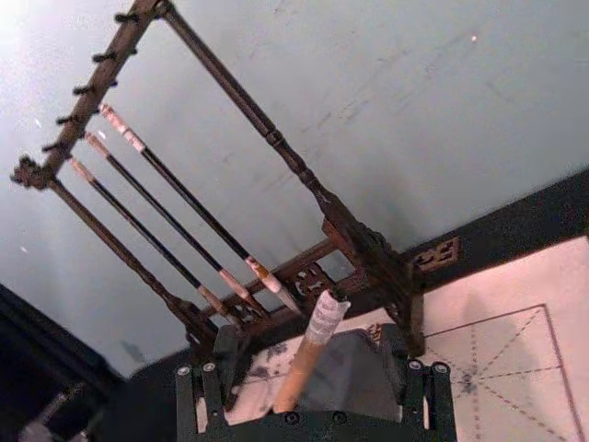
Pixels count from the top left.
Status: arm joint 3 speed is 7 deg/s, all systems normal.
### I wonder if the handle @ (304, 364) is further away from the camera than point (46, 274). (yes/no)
no

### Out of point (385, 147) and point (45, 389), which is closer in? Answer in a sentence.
That would be point (385, 147).

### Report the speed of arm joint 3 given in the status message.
The speed of arm joint 3 is 7 deg/s.

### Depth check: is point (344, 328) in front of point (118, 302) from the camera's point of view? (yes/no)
yes

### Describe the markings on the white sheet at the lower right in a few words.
Dashed lines crossing inside a square outline

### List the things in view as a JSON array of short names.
["wooden rack", "hanging brushes", "stick with white-wrapped end", "gripper", "white sheet with grid lines", "wall"]

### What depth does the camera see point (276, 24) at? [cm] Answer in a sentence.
The camera is 34.3 cm from point (276, 24).

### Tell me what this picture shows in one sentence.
A gripper holds a tan stick with a white-wrapped end in front of a dark carved wooden rack with brushes hanging from it, beside a pale wall.

